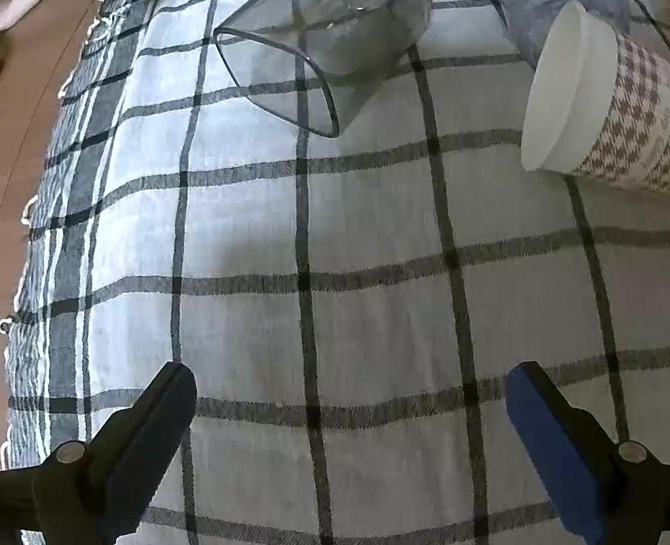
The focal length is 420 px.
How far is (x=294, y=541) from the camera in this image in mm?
139

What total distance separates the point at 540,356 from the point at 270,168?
138 mm

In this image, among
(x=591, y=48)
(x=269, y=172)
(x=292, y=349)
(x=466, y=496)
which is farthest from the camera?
(x=269, y=172)

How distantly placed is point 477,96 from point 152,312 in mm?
180

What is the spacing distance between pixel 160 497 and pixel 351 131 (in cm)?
18.5

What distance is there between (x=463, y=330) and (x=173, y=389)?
4.08 inches

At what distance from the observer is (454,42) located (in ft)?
0.609

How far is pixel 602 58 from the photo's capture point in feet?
0.360

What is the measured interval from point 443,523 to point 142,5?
391mm

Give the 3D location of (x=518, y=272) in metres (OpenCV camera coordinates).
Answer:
(0.071, 0.001, 0.150)

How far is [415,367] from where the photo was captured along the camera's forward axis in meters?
0.150

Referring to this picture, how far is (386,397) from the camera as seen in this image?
0.149 metres

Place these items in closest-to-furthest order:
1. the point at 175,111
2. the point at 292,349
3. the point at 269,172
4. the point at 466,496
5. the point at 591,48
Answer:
the point at 591,48 < the point at 466,496 < the point at 292,349 < the point at 269,172 < the point at 175,111

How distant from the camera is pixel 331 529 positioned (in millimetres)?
138

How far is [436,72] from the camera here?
182 mm

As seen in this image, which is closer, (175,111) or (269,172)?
(269,172)

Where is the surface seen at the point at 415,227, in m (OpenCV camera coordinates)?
(0.032, -0.018, 0.163)

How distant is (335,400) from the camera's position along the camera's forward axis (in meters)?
0.153

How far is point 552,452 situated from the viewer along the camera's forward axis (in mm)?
76

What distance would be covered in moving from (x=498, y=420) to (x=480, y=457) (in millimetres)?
15

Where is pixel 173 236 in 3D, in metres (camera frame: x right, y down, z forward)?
(-0.076, -0.016, 0.186)

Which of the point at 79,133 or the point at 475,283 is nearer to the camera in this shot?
the point at 475,283
